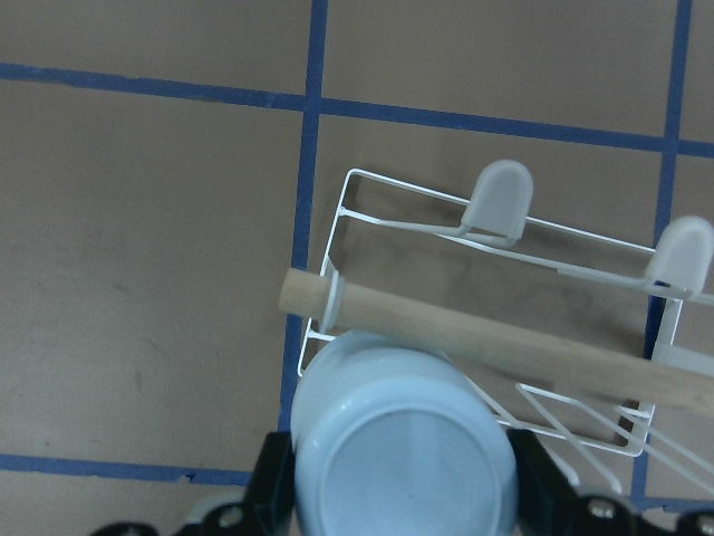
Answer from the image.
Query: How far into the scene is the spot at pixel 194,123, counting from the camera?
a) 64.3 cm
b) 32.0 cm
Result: b
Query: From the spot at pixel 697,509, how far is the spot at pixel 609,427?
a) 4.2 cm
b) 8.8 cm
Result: b
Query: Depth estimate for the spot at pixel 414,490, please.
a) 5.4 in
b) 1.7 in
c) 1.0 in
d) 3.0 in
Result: a
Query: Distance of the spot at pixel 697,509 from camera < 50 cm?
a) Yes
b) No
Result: a
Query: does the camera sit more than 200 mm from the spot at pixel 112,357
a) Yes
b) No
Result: a
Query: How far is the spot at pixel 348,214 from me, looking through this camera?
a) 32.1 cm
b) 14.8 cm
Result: a
